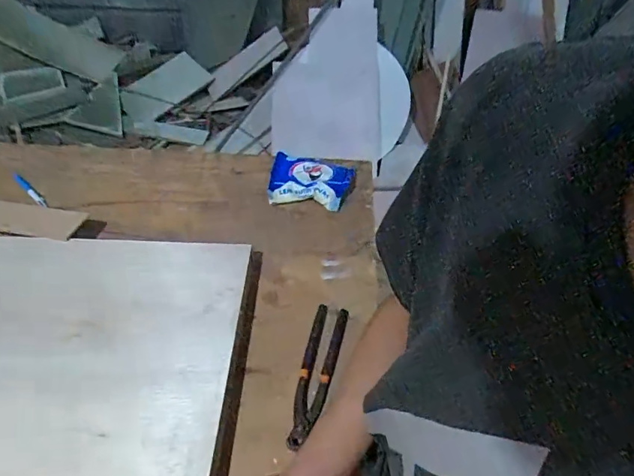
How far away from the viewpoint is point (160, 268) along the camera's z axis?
27.82 inches

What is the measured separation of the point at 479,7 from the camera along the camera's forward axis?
2.140 m

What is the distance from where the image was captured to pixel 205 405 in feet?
1.870

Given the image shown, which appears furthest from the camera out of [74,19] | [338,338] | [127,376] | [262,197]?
[74,19]

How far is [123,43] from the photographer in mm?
2084

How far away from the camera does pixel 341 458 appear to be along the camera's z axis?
456mm

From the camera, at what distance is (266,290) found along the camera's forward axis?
2.391 ft

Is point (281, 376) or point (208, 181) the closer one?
point (281, 376)

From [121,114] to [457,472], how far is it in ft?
7.373

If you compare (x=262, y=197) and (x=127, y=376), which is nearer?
(x=127, y=376)

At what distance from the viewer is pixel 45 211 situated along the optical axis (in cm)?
82.2

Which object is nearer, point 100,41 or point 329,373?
point 329,373

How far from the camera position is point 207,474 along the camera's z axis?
515 mm

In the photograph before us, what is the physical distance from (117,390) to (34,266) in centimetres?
26.6

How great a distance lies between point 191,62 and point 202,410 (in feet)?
6.883

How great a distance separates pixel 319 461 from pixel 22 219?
2.331 ft

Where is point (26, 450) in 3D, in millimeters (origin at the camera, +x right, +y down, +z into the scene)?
(-358, 262, 544)

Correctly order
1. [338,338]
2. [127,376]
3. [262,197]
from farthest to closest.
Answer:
1. [262,197]
2. [338,338]
3. [127,376]

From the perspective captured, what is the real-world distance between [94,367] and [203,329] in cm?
15.2

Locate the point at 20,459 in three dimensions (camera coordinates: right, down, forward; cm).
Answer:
(-36.1, 27.0, 53.7)

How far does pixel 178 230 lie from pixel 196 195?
8.0 centimetres

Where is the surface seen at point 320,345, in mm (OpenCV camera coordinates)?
(4, 164, 676)

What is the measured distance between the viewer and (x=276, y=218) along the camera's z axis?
2.788 ft
